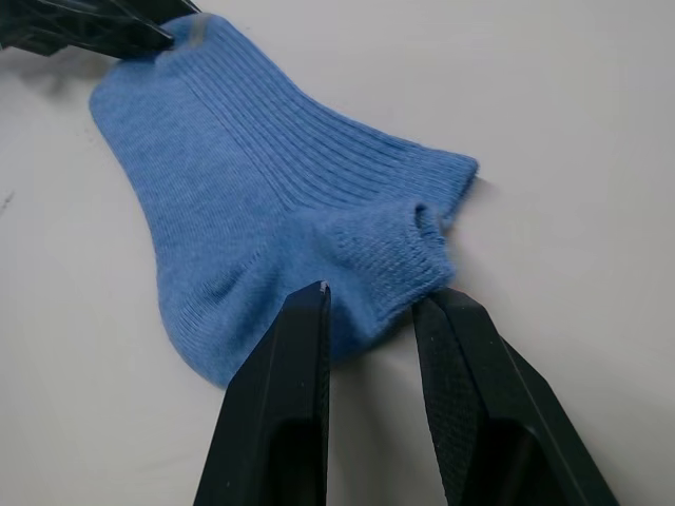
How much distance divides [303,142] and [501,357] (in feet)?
0.334

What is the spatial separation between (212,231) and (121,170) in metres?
0.061

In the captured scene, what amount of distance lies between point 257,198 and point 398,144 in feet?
0.158

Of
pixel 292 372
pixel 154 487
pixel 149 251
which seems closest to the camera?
pixel 292 372

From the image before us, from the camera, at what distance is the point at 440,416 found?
0.076 metres

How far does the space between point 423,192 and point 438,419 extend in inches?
2.41

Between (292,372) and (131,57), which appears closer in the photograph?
(292,372)

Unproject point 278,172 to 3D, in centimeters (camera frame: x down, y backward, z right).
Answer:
(-2.7, -13.9, -1.9)

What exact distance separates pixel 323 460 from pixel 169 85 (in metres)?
0.175

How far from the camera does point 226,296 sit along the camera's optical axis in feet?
0.381

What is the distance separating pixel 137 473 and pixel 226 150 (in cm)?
10.6

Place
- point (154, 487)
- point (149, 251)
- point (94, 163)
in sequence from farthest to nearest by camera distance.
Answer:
point (94, 163) > point (149, 251) > point (154, 487)

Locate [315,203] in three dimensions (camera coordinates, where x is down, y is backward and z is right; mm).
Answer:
(-15, -127, -6)

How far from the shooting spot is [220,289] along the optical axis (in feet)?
0.383

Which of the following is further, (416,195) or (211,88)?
(211,88)

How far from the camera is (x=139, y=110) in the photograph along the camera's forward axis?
0.583ft

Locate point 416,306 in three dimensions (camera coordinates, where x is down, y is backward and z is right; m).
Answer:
(0.012, -0.094, 0.018)

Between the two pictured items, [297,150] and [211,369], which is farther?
[297,150]

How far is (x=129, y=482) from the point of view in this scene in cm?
9.9

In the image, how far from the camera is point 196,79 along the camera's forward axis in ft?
0.589

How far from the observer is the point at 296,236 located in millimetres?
120

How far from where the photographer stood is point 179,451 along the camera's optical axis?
10.0 centimetres

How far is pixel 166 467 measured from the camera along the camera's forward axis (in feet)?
0.324
